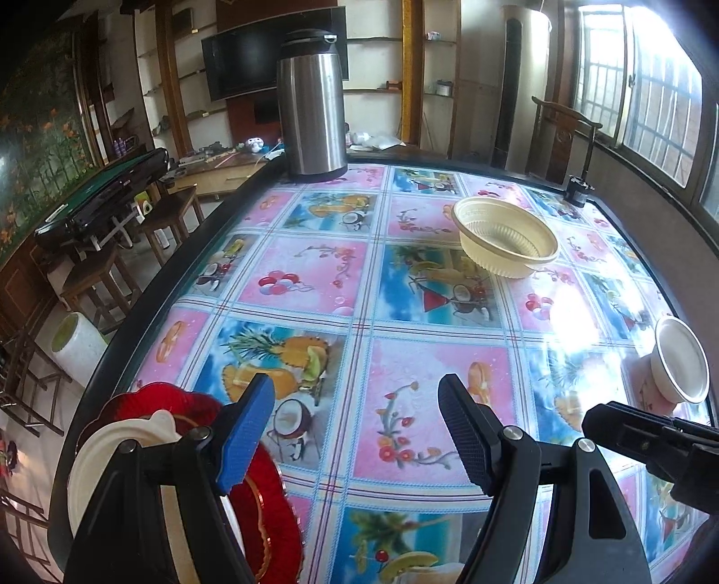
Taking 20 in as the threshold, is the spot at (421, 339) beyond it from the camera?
Nope
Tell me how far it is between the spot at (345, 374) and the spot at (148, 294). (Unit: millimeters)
287 mm
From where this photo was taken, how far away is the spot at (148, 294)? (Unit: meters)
0.293 m
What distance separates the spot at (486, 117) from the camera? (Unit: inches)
65.2 in
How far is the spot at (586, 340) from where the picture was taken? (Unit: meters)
0.227 m
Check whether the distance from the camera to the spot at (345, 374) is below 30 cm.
Yep
